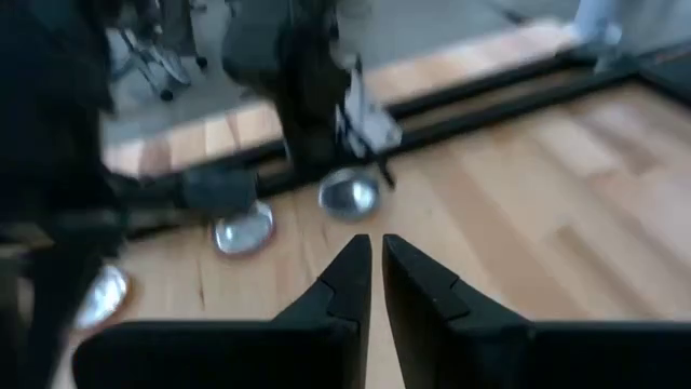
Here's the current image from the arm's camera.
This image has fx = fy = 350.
the spot at (411,30) distance from lens (centimeters)	217.4
distance from the spot at (572,227) to the spot at (409,195) (centimeters)	13.8
spatial distance the spot at (338,184) to the spot at (385,326) (centimeters)	14.7
proximity winner the spot at (338,184) vs the spot at (425,252)	spot at (425,252)
proximity winner the spot at (385,326) vs the spot at (409,195)	spot at (385,326)
